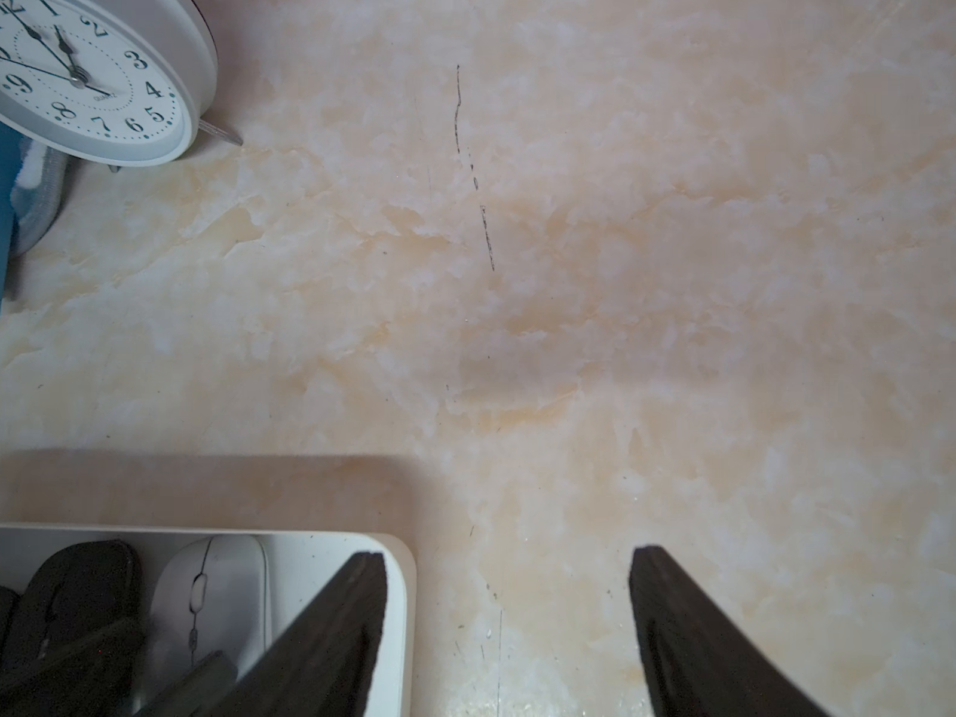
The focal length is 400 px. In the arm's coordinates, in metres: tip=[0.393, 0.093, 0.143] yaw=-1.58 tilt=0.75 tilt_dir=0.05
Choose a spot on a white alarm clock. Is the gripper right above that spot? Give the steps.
White alarm clock: at (94, 76)
Spot straight below the gripper: (516, 524)
Gap right in the picture ≈ -0.228 m
Gap up in the picture ≈ 0.219 m
Picture right, in the arm's axes = (cos(yaw), sin(yaw)) = (cos(-1.58), sin(-1.58)) = (-0.009, -1.000)
Picture up, in the arm's axes = (-sin(yaw), cos(yaw)) = (1.000, -0.009)
Move = gap right × picture right + gap up × picture up = -0.228 × (-0.009, -1.000) + 0.219 × (1.000, -0.009) = (0.221, 0.226) m
New position = tip + move = (0.393, 0.093) + (0.221, 0.226) = (0.614, 0.319) m
Length of the move = √(0.221² + 0.226²) = 0.316 m
Lined up (within 0.02 m)? 0.316 ≥ 0.02, so no
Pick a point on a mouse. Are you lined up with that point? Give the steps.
Mouse: at (210, 610)
Spot straight below the gripper: (516, 524)
Gap right in the picture ≈ -0.149 m
Gap up in the picture ≈ -0.036 m
Picture right, in the arm's axes = (cos(yaw), sin(yaw)) = (cos(-1.58), sin(-1.58)) = (-0.009, -1.000)
Picture up, in the arm's axes = (-sin(yaw), cos(yaw)) = (1.000, -0.009)
Move = gap right × picture right + gap up × picture up = -0.149 × (-0.009, -1.000) + (-0.036) × (1.000, -0.009) = (-0.035, 0.149) m
New position = tip + move = (0.393, 0.093) + (-0.035, 0.149) = (0.358, 0.242) m
Length of the move = √((-0.035)² + 0.149²) = 0.153 m
Lined up (within 0.02 m)? 0.153 ≥ 0.02, so no
